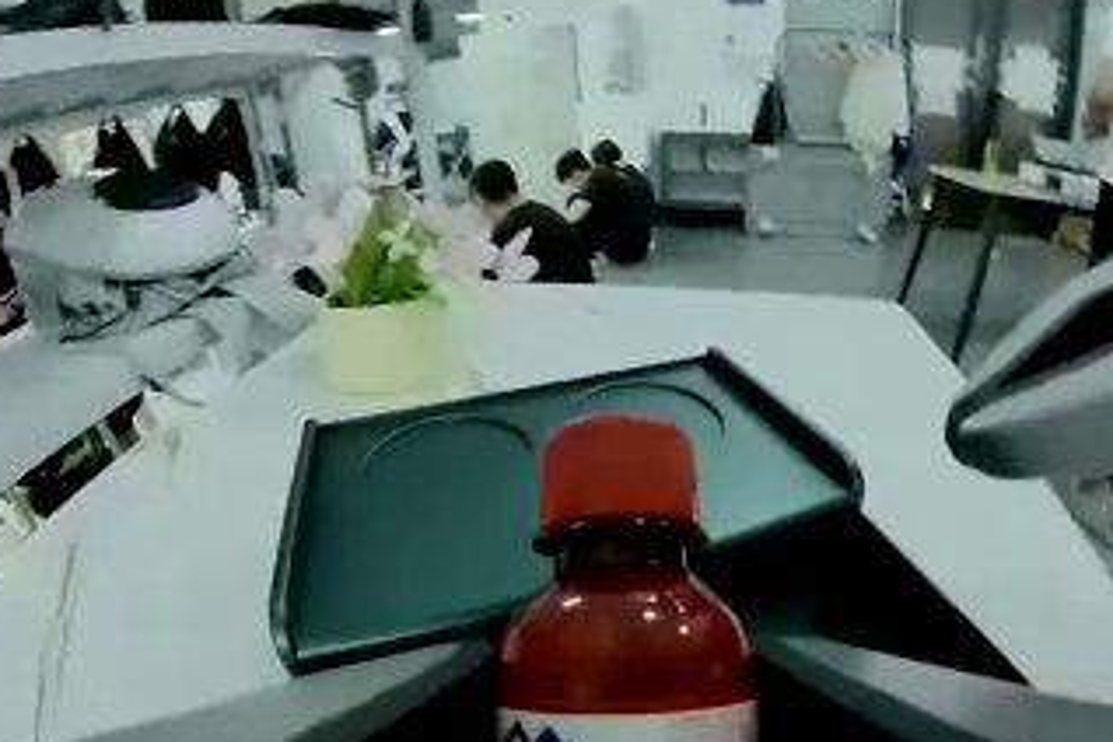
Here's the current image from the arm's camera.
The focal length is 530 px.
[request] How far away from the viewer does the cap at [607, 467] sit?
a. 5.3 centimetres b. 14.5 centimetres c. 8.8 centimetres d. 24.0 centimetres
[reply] c
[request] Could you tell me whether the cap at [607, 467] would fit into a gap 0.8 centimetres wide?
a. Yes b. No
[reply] b
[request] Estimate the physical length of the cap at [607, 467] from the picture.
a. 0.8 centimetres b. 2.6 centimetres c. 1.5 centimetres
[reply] b
